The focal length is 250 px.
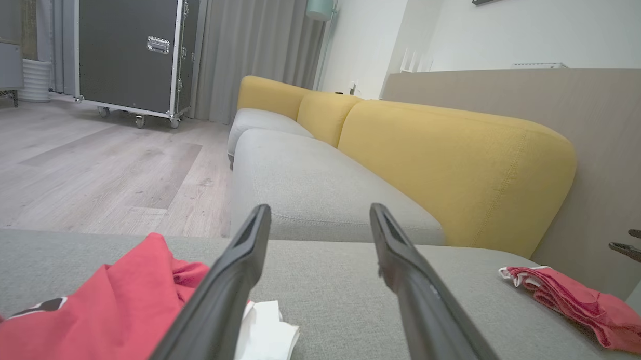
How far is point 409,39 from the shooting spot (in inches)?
69.28

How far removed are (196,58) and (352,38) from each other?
1.819 m

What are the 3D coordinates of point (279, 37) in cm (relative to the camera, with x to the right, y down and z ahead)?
(-50.3, -176.6, 318.5)

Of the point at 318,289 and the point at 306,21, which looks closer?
the point at 318,289

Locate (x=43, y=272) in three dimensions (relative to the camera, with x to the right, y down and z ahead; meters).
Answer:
(-0.259, 0.086, 0.218)

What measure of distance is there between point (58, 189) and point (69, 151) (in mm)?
528

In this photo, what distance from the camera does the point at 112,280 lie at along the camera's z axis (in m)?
0.182

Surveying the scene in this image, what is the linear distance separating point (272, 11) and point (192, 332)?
3.691 meters

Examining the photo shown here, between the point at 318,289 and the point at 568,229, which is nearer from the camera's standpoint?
the point at 318,289

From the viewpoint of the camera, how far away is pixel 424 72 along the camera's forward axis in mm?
1464

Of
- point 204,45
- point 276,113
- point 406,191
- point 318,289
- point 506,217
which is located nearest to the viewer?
point 318,289

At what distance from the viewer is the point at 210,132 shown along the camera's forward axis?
8.552ft

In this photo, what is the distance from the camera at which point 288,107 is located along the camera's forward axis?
263.4 centimetres

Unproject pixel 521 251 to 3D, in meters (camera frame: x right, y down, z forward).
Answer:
(0.611, 0.219, 0.750)

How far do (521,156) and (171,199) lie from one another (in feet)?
4.237

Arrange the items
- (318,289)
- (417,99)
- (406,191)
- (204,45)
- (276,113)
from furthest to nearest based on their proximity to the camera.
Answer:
(204,45)
(276,113)
(417,99)
(406,191)
(318,289)

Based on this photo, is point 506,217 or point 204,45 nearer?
point 506,217

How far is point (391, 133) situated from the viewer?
3.703 feet

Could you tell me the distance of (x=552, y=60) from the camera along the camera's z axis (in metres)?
1.067

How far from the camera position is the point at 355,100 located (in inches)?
65.40

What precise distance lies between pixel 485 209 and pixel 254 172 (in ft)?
2.148

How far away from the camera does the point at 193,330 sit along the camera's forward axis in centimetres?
5.6

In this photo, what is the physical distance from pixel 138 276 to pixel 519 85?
124.3 centimetres
